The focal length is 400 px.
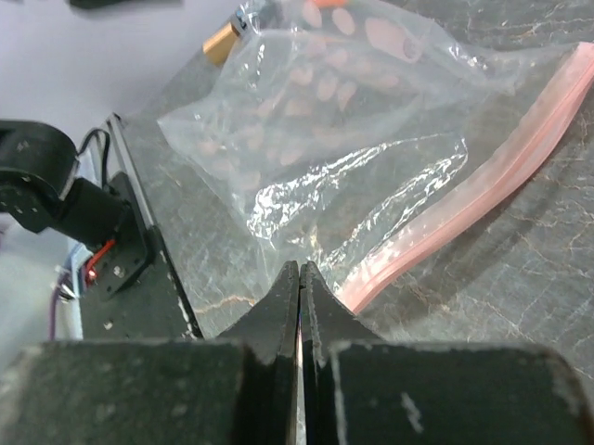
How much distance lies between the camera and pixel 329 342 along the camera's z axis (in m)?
0.076

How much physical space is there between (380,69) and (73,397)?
1.083 ft

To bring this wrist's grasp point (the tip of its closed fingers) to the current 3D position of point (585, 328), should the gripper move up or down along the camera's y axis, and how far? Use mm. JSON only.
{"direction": "down", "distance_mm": 30}

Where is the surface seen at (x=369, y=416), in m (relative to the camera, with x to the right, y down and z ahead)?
(0.005, 0.015, 0.030)

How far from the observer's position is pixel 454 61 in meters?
0.297

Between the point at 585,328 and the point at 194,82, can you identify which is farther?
the point at 194,82

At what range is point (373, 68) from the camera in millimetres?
325

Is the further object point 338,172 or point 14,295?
point 14,295

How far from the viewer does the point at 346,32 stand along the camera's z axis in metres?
0.356

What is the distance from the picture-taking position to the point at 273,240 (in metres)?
0.311

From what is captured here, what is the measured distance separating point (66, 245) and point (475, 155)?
504 mm

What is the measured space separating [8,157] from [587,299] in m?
0.433

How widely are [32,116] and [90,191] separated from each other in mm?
332

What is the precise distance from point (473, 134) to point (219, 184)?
23.4 cm

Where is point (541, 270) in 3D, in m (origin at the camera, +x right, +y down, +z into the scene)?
(0.122, 0.024, 0.197)

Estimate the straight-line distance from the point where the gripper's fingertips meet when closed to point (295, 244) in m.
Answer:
0.147

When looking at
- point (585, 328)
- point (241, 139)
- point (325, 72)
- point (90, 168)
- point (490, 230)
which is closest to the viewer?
point (585, 328)

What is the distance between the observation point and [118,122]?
0.663 metres

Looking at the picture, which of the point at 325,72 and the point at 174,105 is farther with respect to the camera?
the point at 174,105

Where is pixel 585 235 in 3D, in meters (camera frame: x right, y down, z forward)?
(0.142, 0.007, 0.193)

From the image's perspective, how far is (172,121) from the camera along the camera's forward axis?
1.733ft

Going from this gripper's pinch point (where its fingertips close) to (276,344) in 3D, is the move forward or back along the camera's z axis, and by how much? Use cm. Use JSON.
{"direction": "back", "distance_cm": 7.4}

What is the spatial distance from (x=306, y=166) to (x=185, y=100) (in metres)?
0.304

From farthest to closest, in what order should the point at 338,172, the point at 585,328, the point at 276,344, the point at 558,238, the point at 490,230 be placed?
the point at 338,172
the point at 490,230
the point at 558,238
the point at 585,328
the point at 276,344

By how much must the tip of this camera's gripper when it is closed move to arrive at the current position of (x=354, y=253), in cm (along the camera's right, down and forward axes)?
(3.7, 0.4, 11.9)

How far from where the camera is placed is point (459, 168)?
0.253 m

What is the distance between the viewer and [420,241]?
22.2 cm
